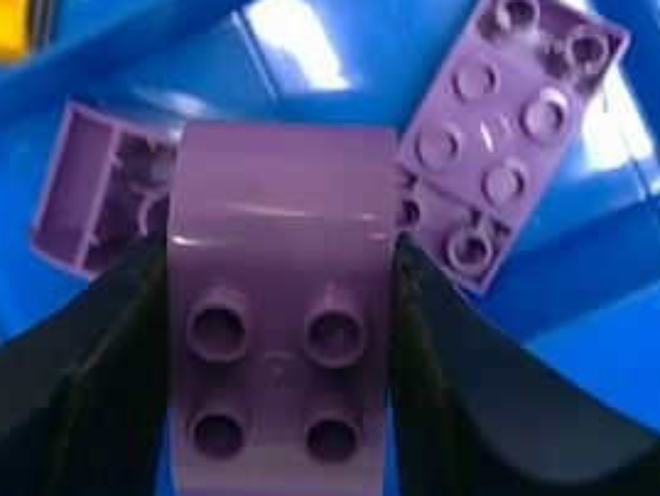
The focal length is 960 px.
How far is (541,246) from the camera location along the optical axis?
0.730 ft

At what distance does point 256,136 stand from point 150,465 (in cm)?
4.7

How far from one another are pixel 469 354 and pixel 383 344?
0.124ft

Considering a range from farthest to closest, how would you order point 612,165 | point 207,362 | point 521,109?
1. point 612,165
2. point 521,109
3. point 207,362

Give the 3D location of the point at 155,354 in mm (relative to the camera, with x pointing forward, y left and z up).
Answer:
(124, 22, -13)

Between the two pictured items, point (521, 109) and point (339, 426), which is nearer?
point (339, 426)

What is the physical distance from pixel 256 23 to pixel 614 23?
81 millimetres

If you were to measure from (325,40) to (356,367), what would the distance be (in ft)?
0.34

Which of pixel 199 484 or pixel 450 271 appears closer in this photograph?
pixel 199 484

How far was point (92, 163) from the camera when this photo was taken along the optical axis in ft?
0.62

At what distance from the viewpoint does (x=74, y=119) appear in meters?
0.19

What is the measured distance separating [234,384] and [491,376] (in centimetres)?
5.3

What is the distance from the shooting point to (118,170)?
0.18 metres

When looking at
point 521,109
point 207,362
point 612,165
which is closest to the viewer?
point 207,362

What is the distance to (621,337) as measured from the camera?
22.8 cm

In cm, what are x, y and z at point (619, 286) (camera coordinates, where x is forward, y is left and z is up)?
(17.4, -5.2, -0.7)

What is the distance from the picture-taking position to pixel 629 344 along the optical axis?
0.749ft

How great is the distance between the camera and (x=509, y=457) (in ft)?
0.22

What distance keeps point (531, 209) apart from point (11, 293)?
125 mm

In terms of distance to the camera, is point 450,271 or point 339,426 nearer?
point 339,426

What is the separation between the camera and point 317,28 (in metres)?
0.22

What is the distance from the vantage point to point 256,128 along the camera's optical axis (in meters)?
0.14

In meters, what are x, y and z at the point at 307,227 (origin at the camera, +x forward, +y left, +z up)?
(0.130, 0.003, 0.003)
